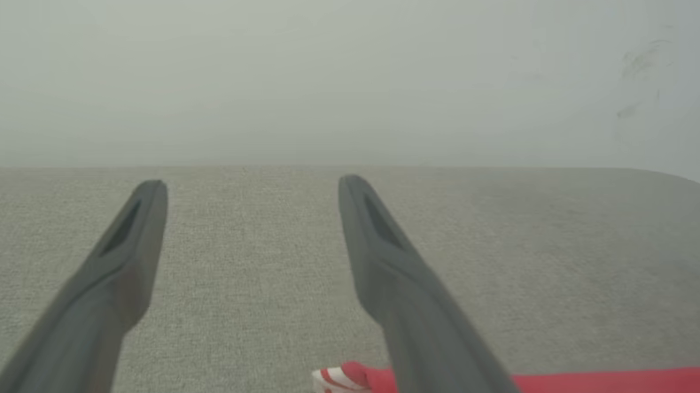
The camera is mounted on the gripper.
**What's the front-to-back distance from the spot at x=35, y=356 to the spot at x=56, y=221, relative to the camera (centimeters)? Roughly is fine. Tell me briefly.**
Approximately 27 centimetres.

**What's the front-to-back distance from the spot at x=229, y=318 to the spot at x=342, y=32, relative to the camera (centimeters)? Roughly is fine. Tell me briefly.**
Approximately 30 centimetres.

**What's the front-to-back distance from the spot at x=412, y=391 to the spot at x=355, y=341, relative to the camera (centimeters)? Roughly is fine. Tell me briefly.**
Approximately 21 centimetres.

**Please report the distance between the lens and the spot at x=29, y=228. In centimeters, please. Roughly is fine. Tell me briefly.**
Around 31 centimetres.

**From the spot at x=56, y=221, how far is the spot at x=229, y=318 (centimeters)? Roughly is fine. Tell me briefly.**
18 centimetres or so.

